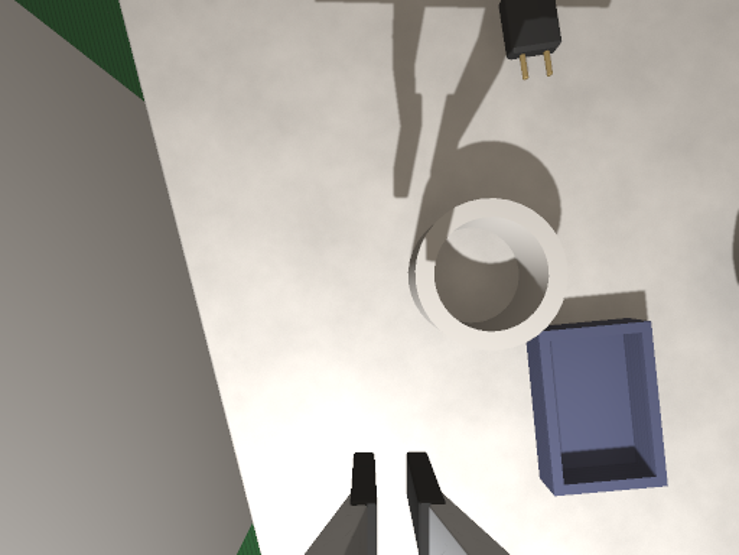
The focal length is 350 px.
Operator: the depth at the tray at (596, 406)? Reply in plain English.
Robot: The z-distance from the camera to the tray at (596, 406) is 27.7 cm.
Operator: Is the plug at (530, 31) less than 15 cm away from where the picture was taken?
Robot: No.
Operator: Which has more distance from the camera: point (546, 237) or point (625, 310)? Reply in plain English.
Robot: Of point (625, 310) and point (546, 237), the one sitting further away is point (625, 310).
Operator: Am I right that point (498, 88) is closer to the camera than point (150, 346), or not?
Robot: Yes.
